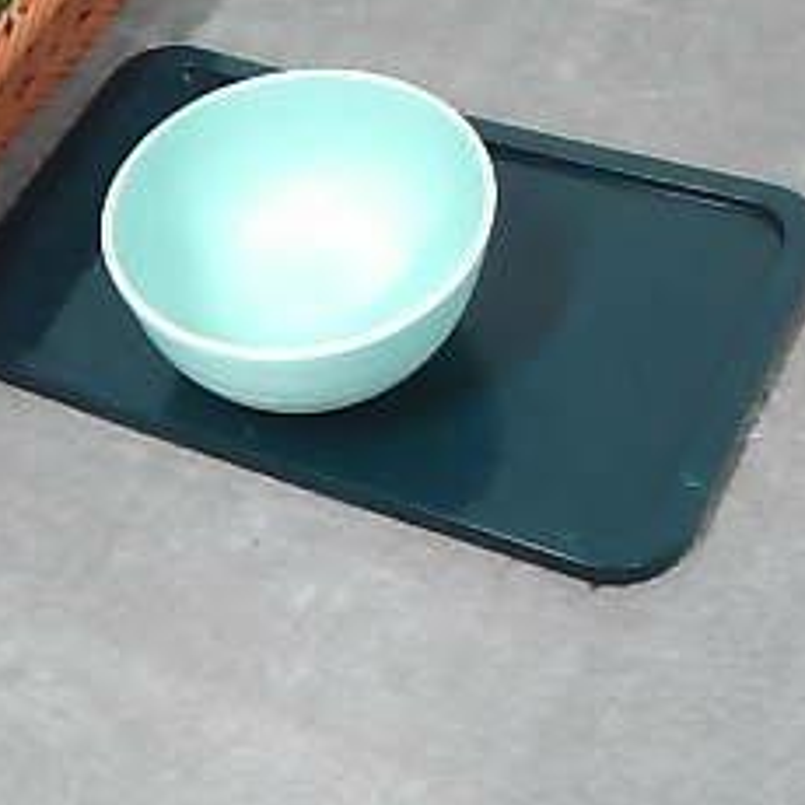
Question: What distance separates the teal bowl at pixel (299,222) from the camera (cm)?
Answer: 52.7 centimeters

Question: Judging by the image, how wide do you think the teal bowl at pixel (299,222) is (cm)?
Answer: 11.5 centimeters

